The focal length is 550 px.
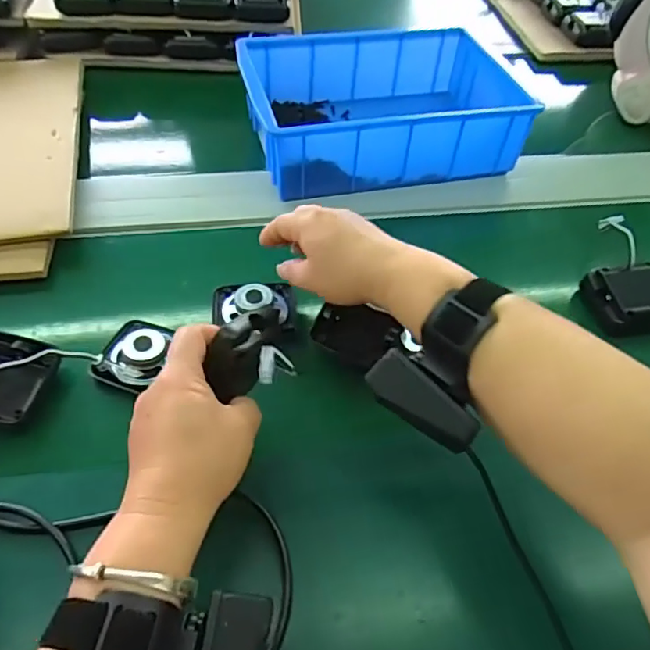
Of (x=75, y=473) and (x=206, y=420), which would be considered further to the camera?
(x=75, y=473)

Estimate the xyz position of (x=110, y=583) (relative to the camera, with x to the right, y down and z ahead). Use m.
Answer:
(-0.097, 0.117, 0.247)

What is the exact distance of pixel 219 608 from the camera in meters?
0.26

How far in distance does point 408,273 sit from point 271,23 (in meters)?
0.55

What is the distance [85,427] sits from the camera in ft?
1.42

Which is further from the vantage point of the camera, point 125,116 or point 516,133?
point 125,116

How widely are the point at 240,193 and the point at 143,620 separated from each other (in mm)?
484

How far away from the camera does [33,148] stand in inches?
22.68

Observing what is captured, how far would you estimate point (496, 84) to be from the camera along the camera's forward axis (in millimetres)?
631

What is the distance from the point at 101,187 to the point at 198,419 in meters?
0.40

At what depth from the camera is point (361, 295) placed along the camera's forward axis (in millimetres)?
366

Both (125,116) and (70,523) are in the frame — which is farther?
(125,116)

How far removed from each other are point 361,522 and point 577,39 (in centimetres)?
79.6

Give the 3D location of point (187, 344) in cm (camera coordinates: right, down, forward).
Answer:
(-8.1, 1.2, 32.3)

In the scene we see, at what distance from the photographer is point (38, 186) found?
54.4 cm

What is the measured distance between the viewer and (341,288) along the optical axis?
1.224 feet

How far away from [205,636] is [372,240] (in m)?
0.25

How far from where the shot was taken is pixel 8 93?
0.66 m

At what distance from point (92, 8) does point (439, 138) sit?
1.581ft

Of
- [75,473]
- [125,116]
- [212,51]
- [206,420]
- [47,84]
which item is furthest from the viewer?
[125,116]

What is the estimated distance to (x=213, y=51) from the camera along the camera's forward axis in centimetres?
74.4

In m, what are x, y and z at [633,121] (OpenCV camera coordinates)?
(0.401, -0.264, 0.710)

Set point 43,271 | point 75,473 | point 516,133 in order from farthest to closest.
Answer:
point 516,133, point 43,271, point 75,473
